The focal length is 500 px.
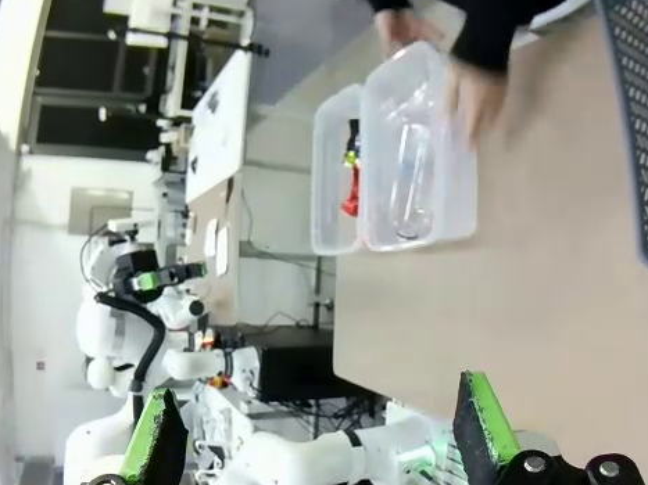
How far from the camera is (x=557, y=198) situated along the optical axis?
2.073 ft

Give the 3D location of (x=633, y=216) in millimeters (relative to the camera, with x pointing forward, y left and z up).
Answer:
(520, -366, 35)

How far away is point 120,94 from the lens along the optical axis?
576.3 cm

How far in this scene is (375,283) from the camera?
104.3cm

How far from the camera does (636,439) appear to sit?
479mm

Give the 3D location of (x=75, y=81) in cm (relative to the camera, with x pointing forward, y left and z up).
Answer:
(551.4, 303.7, 204.4)

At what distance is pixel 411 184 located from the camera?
0.941m

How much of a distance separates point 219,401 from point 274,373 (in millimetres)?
407

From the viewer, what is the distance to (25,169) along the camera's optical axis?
5251 millimetres

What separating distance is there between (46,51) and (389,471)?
633.0 cm

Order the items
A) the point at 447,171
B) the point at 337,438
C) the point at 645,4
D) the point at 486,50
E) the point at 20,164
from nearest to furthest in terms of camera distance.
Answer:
the point at 645,4 < the point at 486,50 < the point at 447,171 < the point at 337,438 < the point at 20,164

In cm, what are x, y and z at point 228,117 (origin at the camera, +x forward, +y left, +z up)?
(223.9, 43.4, 57.9)

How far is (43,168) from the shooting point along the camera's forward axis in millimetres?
5354

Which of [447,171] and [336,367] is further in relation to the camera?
[336,367]

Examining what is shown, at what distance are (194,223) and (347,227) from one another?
176.8cm

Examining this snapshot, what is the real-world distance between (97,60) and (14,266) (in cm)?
274.0

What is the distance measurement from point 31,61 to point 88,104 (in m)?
0.952

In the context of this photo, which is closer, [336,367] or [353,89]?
[353,89]

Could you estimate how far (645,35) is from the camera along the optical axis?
1.507ft

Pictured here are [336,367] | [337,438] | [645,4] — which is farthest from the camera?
[336,367]

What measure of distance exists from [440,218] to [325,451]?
20.23 inches

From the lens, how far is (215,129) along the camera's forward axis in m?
2.445

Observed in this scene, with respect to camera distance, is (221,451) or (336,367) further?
(221,451)
